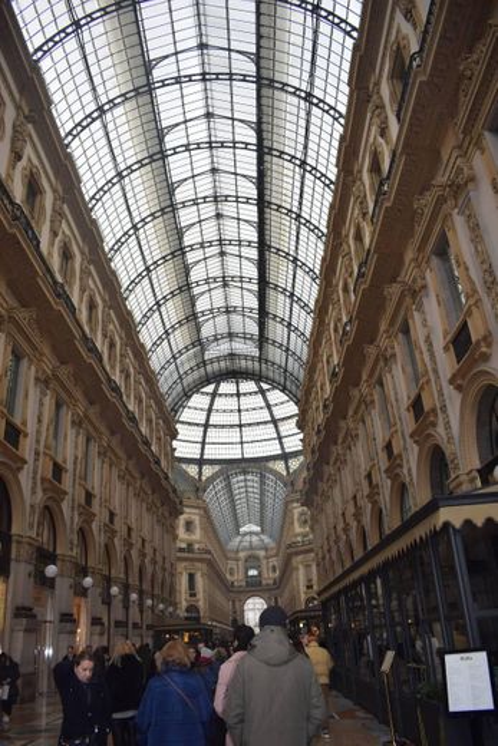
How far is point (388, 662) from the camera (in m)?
8.945
